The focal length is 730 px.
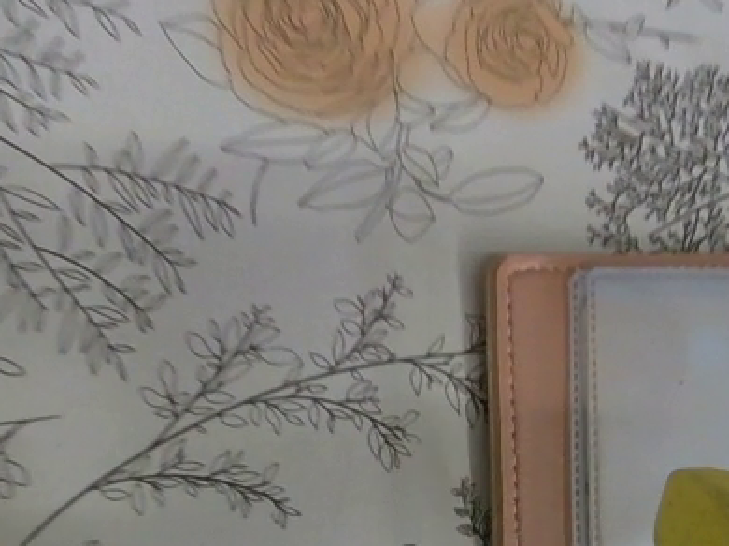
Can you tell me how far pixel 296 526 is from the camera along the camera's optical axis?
13.0 cm

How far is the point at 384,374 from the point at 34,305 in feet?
0.209

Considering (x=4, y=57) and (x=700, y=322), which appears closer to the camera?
(x=4, y=57)

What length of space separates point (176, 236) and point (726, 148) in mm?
120

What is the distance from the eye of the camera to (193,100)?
129 mm

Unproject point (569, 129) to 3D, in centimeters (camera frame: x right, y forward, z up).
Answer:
(4.2, 15.4, 2.9)

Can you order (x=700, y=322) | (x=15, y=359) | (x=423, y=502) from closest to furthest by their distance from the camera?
(x=15, y=359)
(x=423, y=502)
(x=700, y=322)

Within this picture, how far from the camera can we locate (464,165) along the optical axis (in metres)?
0.146

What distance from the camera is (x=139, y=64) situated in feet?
0.414

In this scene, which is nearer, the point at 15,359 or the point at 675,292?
the point at 15,359

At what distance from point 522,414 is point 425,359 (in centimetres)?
2.2

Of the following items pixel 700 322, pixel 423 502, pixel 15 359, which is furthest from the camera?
pixel 700 322

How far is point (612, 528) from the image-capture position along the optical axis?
150 millimetres

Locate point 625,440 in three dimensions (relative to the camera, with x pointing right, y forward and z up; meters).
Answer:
(0.051, 0.152, -0.033)

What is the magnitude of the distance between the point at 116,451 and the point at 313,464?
0.114 feet

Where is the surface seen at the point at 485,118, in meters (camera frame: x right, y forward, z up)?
(0.024, 0.148, 0.031)

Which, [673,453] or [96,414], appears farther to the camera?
[673,453]

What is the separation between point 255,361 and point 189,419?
0.015 m

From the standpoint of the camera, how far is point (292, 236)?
0.133 meters

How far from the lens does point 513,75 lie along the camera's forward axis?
15.1 cm

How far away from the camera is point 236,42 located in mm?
132

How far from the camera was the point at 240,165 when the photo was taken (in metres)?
0.131

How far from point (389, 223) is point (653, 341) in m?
0.060
